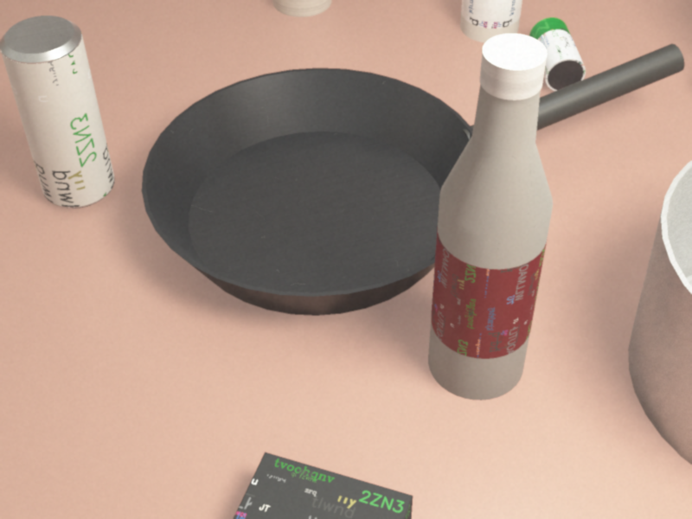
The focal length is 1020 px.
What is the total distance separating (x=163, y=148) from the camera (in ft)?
2.403

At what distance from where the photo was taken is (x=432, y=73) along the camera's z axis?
861mm

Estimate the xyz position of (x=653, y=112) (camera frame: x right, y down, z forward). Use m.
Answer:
(0.247, -0.118, 0.821)

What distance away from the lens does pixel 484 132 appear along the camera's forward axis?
0.500 meters

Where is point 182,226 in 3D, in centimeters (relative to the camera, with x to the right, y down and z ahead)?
(-11.5, -2.3, 71.7)

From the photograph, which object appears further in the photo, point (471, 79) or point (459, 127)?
point (471, 79)

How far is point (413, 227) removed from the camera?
72.4cm

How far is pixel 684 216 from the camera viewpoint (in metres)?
0.632

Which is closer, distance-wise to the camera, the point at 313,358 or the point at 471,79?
the point at 313,358

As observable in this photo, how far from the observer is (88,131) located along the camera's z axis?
2.318ft

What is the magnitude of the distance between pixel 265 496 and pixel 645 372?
0.770ft

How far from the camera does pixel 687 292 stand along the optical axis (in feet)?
1.740

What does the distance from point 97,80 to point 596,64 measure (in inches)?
16.63

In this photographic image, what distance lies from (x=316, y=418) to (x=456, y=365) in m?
0.090

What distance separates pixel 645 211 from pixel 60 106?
41.6cm

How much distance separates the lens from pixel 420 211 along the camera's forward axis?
2.414ft

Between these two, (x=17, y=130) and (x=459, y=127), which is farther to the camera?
(x=17, y=130)
